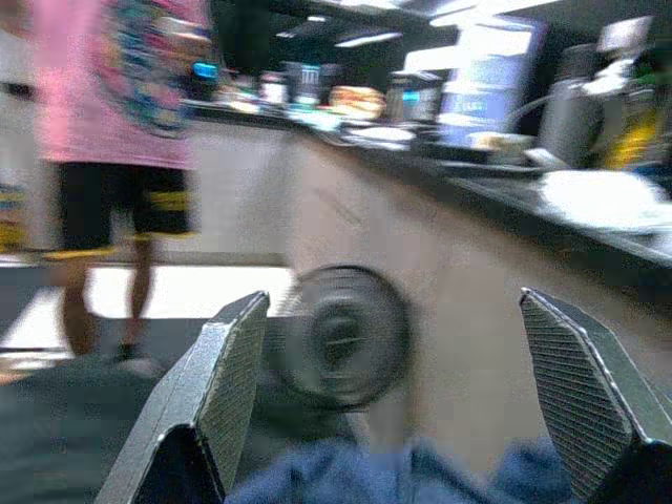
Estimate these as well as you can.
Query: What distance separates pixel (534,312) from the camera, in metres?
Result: Maybe 0.100 metres.
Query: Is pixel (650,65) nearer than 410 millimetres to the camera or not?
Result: No.
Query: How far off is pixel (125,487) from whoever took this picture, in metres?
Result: The depth is 0.060 metres.
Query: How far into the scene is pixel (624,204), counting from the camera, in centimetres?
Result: 50.4 centimetres.
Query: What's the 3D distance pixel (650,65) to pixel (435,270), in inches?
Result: It's about 25.6 inches.
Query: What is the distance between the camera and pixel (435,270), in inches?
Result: Estimated at 32.2 inches.
